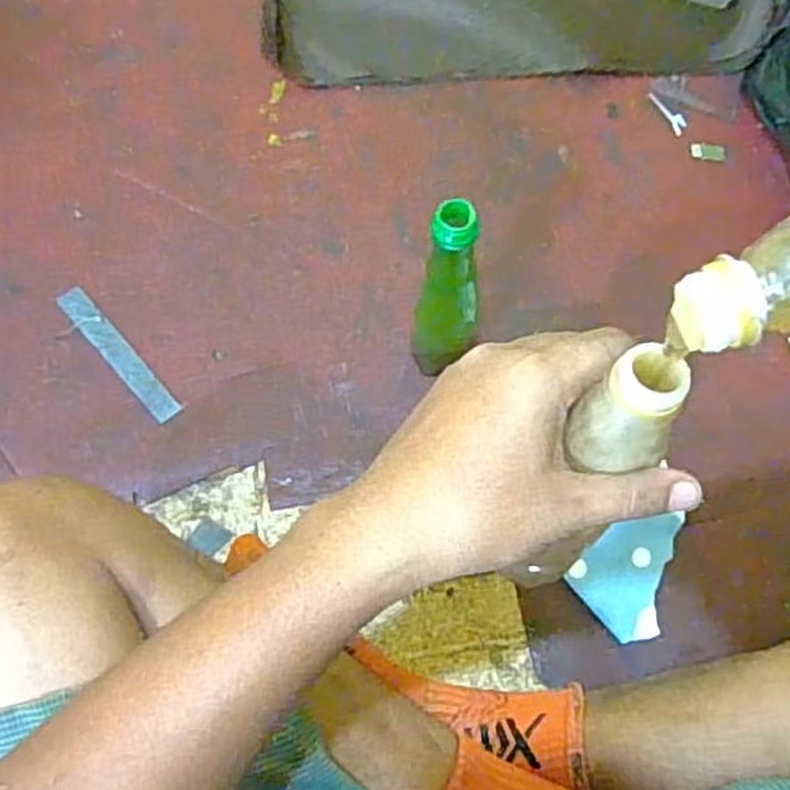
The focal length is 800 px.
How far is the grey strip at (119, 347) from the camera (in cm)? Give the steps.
Endpoints: (64, 293), (173, 418)
Real size ≈ 14.6 cm
Apparent size = √((173 − 64)² + (418 − 293)²) = 166 px
Depth = focal length × real size ÷ apparent size = 800 × 14.6 ÷ 166 = 70.4 cm
